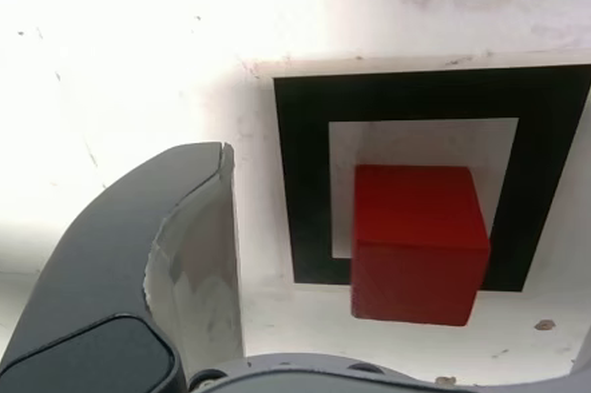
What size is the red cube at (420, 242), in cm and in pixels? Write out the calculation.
True span: about 5.5 cm
Opposite edges: (418, 323), (423, 168)
Span in pixels = sqrt((423 - 418)^2 + (323 - 168)^2) = 155 px
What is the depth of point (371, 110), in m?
0.18
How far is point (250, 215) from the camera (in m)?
0.22
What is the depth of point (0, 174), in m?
0.23
